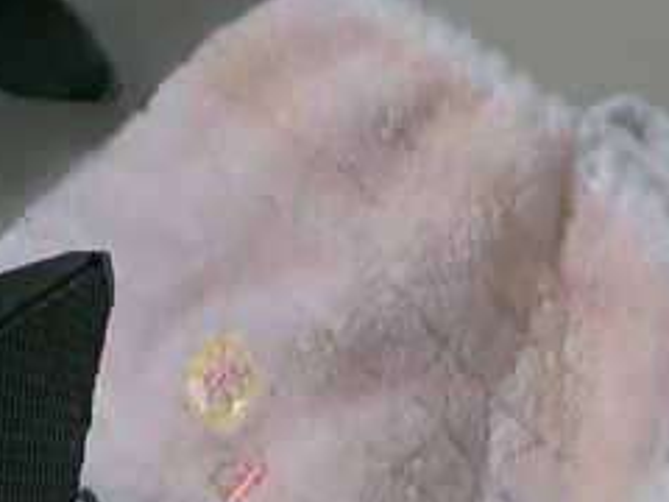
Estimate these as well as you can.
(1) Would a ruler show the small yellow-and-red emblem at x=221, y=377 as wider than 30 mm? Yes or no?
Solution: no
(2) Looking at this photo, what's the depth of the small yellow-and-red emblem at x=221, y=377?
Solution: 7.6 in
